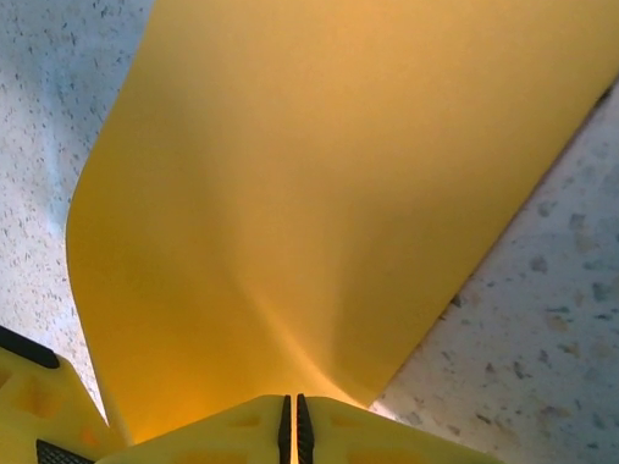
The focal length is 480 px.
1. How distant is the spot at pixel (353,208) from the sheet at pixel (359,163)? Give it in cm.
0.9 cm
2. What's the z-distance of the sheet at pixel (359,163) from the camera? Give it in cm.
8.7 cm
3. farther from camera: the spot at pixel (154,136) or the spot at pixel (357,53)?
The spot at pixel (154,136)
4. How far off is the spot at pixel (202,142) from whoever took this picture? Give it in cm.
11.4 cm
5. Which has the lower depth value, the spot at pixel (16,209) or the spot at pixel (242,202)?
The spot at pixel (242,202)
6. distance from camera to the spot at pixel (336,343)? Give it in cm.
10.1 cm
